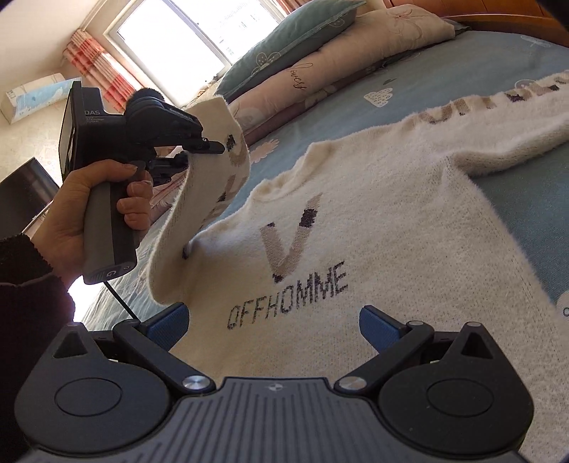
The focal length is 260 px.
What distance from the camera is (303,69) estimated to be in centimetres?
69.4

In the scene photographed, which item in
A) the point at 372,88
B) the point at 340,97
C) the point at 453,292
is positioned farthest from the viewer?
the point at 340,97

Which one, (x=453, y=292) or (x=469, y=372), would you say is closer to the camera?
(x=469, y=372)

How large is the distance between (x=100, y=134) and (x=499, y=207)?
1.106 ft

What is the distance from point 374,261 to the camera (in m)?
0.221

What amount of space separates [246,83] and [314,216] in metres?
0.779

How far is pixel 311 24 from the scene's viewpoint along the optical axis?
2.112ft

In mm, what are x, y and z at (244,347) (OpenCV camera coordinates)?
(-30, 103, 253)

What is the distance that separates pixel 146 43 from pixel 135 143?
2.805 metres

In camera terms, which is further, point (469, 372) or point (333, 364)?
point (333, 364)

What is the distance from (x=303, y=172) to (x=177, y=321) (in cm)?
34.7

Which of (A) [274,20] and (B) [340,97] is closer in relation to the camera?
(B) [340,97]

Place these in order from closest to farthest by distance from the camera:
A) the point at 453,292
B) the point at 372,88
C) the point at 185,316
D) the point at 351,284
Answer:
the point at 185,316, the point at 453,292, the point at 351,284, the point at 372,88

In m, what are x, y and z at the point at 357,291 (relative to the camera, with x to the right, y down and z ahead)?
(0.069, 0.039, 0.213)

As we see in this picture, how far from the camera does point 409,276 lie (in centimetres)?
18.7

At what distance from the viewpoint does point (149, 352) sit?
0.067 metres

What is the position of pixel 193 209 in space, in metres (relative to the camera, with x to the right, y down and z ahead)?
(-0.100, -0.044, 0.315)

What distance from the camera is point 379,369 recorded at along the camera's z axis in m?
0.061

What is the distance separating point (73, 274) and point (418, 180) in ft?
1.059

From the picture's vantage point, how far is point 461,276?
0.505ft

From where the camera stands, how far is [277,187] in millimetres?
461

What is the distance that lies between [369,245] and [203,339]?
22.2 cm

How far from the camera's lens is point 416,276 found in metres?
0.182
